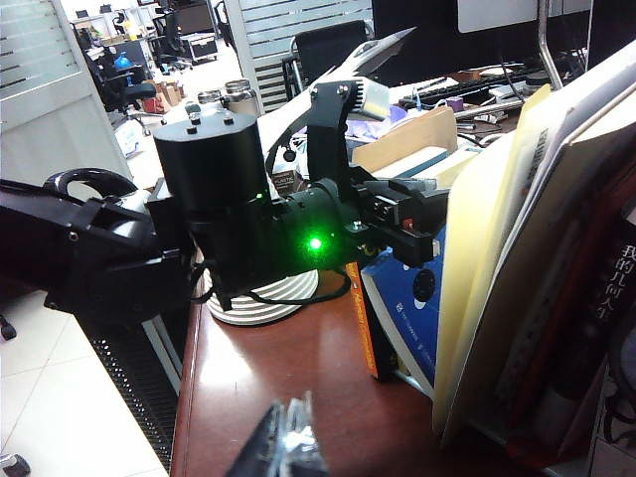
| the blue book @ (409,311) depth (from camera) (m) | 0.391 |
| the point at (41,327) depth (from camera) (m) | 2.031 |
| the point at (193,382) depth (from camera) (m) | 0.554 |
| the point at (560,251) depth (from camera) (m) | 0.310 |
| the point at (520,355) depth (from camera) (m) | 0.377 |
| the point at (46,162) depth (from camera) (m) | 2.236 |
